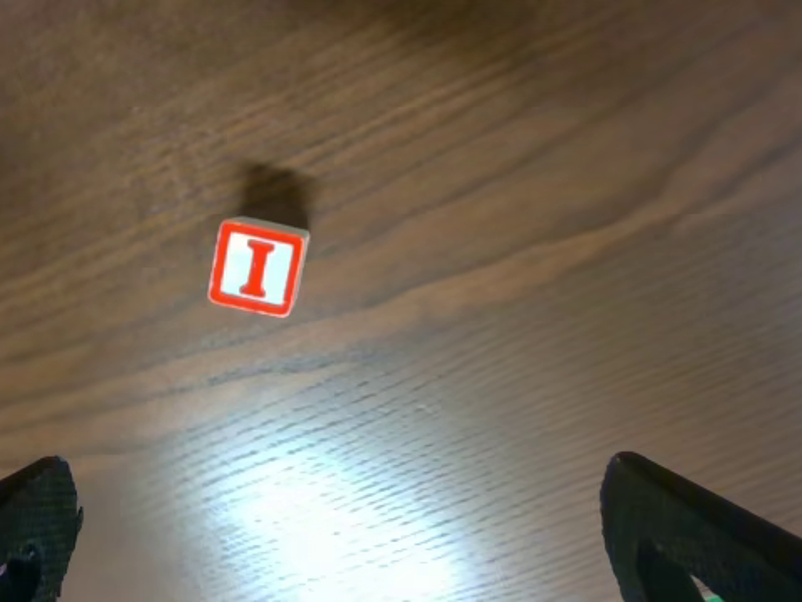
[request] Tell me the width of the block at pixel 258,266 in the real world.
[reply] Best guess: 1.2 in.
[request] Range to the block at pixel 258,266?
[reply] About 7.5 in.
